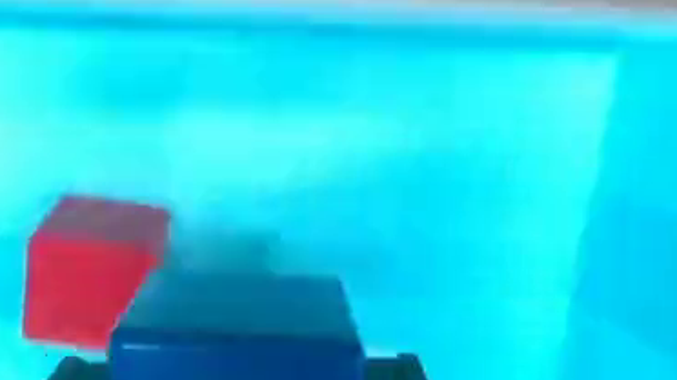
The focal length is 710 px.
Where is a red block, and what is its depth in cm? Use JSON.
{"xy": [95, 248], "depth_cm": 27.5}
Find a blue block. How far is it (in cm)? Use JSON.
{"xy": [233, 366], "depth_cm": 12.1}
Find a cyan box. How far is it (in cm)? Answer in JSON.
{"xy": [537, 190], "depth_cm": 32.3}
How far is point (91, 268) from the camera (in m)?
0.28
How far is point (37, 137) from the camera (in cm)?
30.9
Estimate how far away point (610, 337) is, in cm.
30.8
